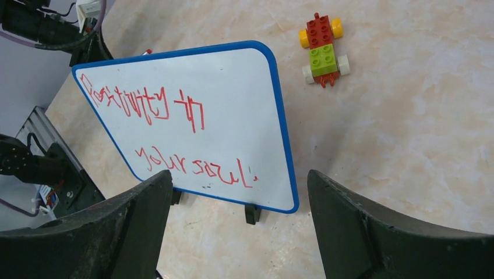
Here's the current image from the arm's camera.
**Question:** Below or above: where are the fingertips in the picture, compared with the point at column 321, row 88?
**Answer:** below

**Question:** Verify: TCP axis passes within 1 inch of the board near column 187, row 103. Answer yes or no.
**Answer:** no

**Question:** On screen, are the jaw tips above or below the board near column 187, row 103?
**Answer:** below

